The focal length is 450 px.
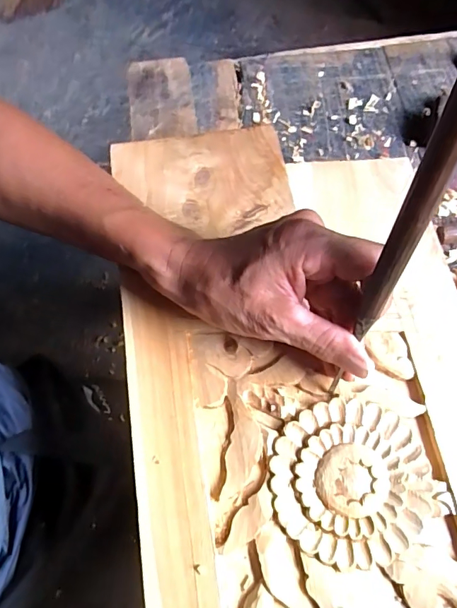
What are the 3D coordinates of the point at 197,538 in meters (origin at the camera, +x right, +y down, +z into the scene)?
(-0.019, 0.149, 0.271)

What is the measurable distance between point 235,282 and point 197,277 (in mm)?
27

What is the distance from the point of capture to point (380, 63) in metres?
0.541

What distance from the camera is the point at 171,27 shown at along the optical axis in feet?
4.360

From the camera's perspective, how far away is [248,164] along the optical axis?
0.399 m

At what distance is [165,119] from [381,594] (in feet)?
1.594

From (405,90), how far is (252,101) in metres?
0.176

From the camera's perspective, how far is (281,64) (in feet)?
1.777

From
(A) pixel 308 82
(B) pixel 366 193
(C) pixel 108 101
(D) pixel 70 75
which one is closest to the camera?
(B) pixel 366 193

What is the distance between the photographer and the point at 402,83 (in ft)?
1.730

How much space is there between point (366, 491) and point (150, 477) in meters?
0.143

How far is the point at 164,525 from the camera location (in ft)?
0.906

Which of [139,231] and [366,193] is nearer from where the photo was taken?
[139,231]

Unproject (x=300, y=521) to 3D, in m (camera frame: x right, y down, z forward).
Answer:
(0.047, 0.141, 0.274)

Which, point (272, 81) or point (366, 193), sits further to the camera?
point (272, 81)

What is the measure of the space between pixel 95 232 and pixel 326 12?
1.363 m

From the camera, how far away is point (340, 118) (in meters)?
0.503

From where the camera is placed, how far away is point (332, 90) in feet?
1.711

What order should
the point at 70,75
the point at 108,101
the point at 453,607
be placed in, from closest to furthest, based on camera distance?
the point at 453,607, the point at 108,101, the point at 70,75

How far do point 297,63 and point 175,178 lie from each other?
259 mm

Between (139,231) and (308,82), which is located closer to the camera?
(139,231)

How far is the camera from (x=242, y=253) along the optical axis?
0.269 metres

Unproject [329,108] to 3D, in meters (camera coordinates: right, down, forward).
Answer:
(0.113, -0.214, 0.510)
